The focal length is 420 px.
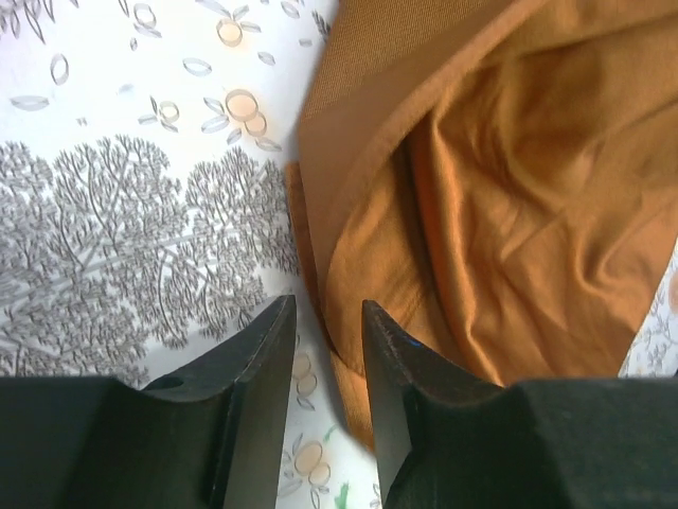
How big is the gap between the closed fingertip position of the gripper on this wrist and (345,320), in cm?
1.6

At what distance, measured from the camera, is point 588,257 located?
0.211 metres

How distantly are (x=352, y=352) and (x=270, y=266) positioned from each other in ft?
0.157

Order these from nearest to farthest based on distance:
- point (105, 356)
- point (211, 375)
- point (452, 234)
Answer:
point (211, 375) < point (105, 356) < point (452, 234)

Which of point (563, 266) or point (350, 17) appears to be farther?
point (563, 266)

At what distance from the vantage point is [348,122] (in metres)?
0.138

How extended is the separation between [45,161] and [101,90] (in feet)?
0.085

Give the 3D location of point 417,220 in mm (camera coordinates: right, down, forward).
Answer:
(38, -17, 181)

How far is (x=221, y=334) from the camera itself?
0.140 metres

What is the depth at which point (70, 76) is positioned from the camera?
11.4 centimetres

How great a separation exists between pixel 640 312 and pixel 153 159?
0.261 metres

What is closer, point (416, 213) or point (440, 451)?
point (440, 451)

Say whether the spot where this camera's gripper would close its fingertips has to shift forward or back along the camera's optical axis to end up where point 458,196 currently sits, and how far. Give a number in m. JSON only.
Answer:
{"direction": "forward", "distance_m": 0.027}

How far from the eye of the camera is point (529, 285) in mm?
202

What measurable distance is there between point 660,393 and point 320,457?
0.149m

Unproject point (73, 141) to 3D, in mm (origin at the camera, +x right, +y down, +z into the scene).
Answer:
(-72, -33, 115)

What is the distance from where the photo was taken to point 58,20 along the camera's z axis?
0.369 feet

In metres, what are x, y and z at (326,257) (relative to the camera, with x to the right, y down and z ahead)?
(-0.001, 0.000, 0.145)

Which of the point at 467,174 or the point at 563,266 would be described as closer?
the point at 467,174

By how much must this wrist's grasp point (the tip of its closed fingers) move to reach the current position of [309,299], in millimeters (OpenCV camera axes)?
(-7, -2, 8)

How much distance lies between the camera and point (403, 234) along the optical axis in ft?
0.583

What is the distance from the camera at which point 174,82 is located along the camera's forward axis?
12.9 centimetres

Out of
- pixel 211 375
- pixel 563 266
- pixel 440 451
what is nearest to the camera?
pixel 440 451

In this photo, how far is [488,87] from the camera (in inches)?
6.77

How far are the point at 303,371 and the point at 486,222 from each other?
0.106 meters

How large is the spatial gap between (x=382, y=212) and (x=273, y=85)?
0.064 metres

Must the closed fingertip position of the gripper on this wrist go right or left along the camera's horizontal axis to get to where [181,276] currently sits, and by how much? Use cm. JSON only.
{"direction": "left", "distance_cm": 4.6}
